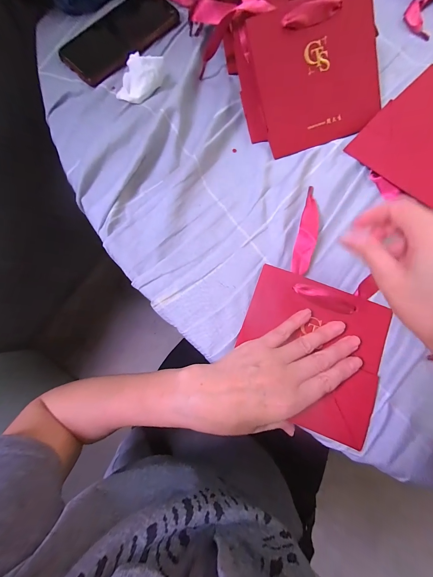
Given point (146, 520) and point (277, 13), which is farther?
point (277, 13)

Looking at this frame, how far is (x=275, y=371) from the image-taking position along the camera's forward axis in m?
0.23

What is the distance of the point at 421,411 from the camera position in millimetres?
248

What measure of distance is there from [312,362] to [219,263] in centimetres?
13.5

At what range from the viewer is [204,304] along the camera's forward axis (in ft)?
0.87

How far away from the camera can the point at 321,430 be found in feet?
0.81

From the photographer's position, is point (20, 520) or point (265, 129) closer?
point (20, 520)

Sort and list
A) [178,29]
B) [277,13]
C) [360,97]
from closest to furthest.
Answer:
[277,13]
[360,97]
[178,29]

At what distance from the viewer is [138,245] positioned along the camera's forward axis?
271mm

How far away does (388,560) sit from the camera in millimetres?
907

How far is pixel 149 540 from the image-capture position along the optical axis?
19.6cm

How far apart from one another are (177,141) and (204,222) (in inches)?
4.30

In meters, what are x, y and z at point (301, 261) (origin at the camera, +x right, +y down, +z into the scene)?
(0.091, -0.032, 0.266)

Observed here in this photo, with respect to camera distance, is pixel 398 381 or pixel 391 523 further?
pixel 391 523

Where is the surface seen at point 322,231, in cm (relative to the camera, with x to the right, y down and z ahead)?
(11.8, -6.6, 27.3)

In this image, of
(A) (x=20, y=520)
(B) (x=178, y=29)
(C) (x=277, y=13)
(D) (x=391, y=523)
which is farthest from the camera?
(D) (x=391, y=523)

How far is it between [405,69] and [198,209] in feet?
1.08

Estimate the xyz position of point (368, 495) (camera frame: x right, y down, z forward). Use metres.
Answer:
(0.564, 0.760, 0.990)

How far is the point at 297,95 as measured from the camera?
0.879 feet

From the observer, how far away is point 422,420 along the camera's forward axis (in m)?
0.25

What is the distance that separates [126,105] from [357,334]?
1.285 feet

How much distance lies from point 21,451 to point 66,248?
55.2 centimetres

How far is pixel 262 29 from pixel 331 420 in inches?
15.85
